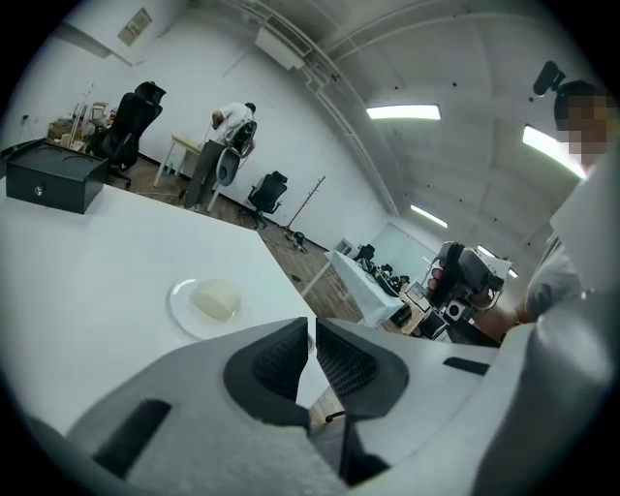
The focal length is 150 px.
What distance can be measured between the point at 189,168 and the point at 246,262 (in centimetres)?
301.5

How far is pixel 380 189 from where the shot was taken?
13.008 feet

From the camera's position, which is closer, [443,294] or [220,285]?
[443,294]

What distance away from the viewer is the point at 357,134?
2.763 m

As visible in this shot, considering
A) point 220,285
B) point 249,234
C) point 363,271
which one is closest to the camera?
point 220,285

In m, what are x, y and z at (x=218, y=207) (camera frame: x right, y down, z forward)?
(-1.634, -0.689, 2.309)

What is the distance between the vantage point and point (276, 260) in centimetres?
216.5

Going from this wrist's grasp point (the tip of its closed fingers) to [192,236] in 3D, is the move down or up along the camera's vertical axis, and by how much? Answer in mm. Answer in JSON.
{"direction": "up", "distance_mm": 79}

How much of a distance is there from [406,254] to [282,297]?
16.786ft

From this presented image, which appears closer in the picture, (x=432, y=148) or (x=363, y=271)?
(x=363, y=271)

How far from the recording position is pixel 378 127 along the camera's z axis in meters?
2.120

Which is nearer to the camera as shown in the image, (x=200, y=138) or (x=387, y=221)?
(x=200, y=138)

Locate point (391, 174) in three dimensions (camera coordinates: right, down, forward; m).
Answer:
(2.455, -2.170, 3.840)

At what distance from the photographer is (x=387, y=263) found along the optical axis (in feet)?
15.188

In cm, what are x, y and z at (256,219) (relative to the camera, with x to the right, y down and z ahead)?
(-110.1, -55.1, 284.3)

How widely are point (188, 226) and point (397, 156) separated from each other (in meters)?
4.781

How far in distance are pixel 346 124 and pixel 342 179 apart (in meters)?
1.413

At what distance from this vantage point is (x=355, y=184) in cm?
380.7

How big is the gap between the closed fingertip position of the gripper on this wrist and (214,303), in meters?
0.227

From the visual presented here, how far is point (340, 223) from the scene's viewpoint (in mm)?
4309

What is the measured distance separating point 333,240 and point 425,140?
3.573 metres

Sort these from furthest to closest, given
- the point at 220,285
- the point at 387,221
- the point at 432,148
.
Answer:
1. the point at 387,221
2. the point at 432,148
3. the point at 220,285

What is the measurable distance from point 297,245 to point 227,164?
7.121 feet

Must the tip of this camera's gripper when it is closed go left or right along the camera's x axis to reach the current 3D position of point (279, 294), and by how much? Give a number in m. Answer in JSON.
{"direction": "left", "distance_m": 0.093}

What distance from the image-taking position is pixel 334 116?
2.272 metres

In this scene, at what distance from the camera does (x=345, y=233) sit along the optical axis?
4.643m

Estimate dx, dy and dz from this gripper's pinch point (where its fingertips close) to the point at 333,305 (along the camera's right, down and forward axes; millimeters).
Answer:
(346, 854, 2026)
